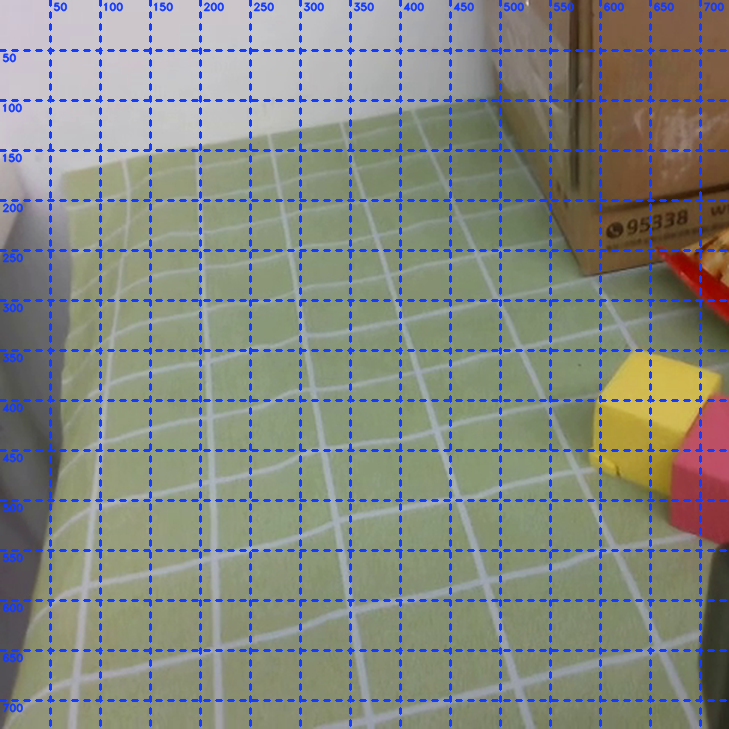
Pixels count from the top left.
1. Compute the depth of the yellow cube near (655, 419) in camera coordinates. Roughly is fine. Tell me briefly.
Estimated at 0.33 m.
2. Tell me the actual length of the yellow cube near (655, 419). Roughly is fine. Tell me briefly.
0.05 m end to end.
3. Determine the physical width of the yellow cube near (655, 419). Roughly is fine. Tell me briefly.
The yellow cube near (655, 419): about 0.03 m.
